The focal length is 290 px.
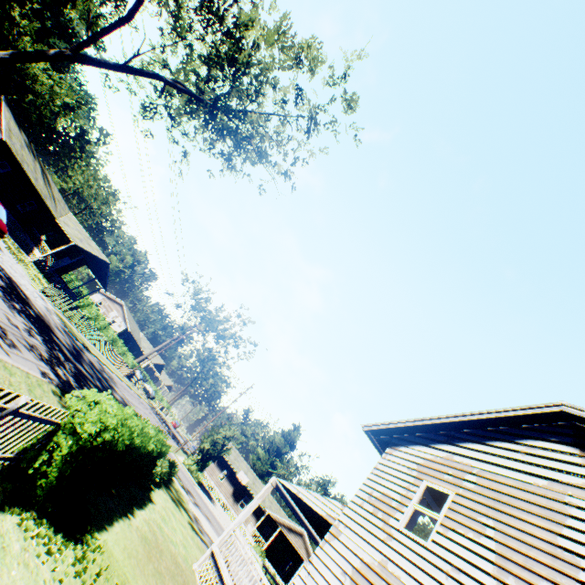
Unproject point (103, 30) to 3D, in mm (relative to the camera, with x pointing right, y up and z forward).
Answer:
(-10058, 13954, 15586)

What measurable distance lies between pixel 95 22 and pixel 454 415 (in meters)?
25.7

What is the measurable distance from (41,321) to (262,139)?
1753cm

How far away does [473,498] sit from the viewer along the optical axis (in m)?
7.66

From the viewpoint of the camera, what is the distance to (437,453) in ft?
31.3

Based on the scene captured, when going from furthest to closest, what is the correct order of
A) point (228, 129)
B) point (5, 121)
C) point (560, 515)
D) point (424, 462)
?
point (5, 121)
point (228, 129)
point (424, 462)
point (560, 515)

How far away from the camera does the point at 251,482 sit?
46.9m

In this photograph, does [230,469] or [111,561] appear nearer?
[111,561]

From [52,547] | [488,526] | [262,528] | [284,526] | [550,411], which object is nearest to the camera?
[52,547]

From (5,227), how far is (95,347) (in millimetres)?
15792

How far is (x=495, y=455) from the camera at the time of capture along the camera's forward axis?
8305 millimetres

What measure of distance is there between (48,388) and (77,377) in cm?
629

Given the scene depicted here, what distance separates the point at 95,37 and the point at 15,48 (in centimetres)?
5143

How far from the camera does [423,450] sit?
9.99 m

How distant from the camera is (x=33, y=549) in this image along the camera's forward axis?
4.66m

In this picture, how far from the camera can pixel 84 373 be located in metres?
17.6

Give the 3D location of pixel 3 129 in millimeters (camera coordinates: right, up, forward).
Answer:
(-27045, 15253, 27344)

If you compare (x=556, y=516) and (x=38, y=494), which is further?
(x=556, y=516)

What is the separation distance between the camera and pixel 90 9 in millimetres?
15578

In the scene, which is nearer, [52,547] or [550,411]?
[52,547]

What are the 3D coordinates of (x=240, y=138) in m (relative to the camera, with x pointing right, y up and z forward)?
(-3.89, 11.59, 22.02)

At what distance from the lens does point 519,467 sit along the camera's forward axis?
764 cm

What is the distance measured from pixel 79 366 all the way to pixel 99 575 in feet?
49.3
